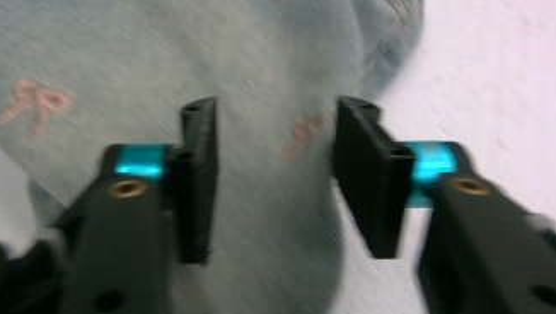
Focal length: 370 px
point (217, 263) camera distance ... 11 centimetres.
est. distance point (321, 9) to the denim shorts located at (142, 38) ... 7 centimetres.
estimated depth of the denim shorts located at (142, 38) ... 13 centimetres.
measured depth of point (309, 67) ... 14 centimetres.
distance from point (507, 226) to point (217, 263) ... 8 centimetres.
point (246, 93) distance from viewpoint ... 14 centimetres.
